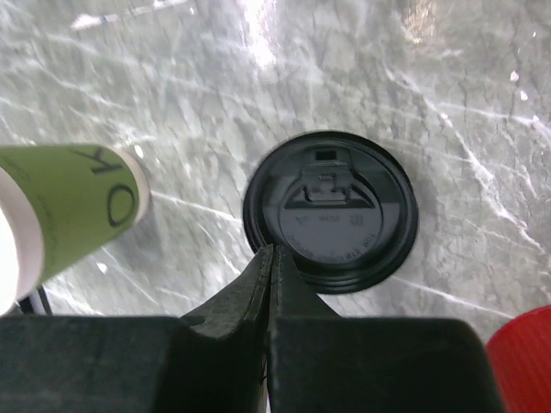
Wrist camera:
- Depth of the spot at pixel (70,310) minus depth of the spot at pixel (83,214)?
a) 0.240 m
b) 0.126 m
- b
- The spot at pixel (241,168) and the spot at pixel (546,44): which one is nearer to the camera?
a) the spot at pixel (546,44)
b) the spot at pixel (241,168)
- a
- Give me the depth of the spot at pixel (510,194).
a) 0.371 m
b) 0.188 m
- b
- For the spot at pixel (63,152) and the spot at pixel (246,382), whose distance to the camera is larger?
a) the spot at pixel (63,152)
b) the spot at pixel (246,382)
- a
